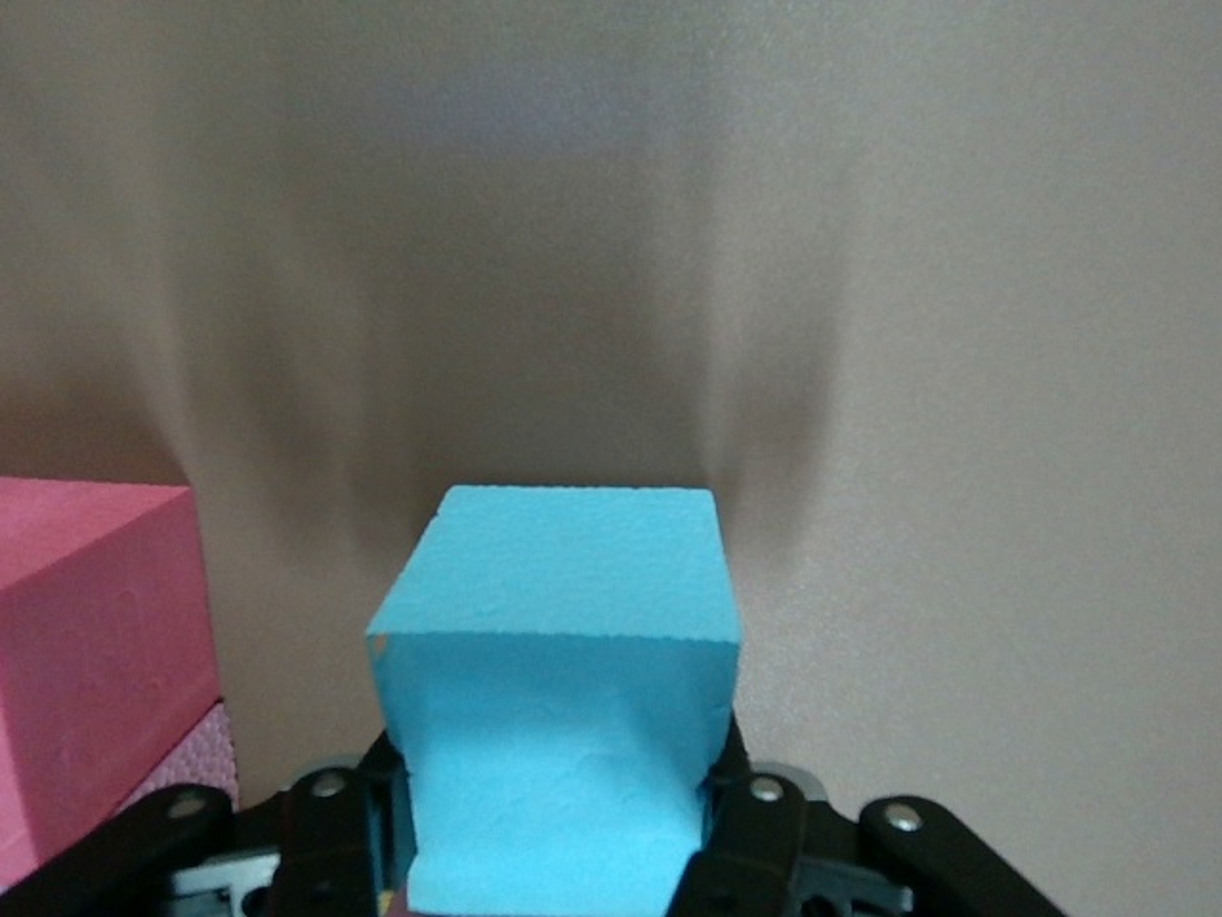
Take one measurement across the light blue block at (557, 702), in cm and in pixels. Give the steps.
Real span ≈ 5.6 cm
Edge pixels: (380, 702), (730, 702)
Span in the image = 730 - 380 = 350 px
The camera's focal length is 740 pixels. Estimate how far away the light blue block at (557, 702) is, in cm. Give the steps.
Depth = focal length * real span / span in the image = 740 * 5.6 / 350 = 11.8 cm
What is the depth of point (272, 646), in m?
0.188
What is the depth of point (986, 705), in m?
0.182
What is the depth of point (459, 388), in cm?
16.7
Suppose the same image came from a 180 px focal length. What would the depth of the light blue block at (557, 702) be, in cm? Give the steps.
Depth = focal length * real span / span in the image = 180 * 5.6 / 350 = 2.9 cm
